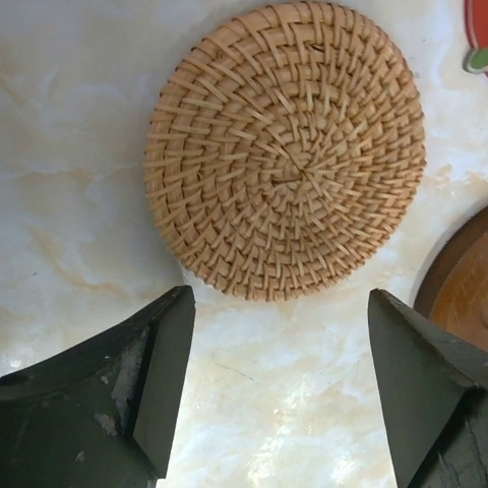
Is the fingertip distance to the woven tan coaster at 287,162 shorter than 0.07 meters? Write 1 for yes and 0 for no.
1
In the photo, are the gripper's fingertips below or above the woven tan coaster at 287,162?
below
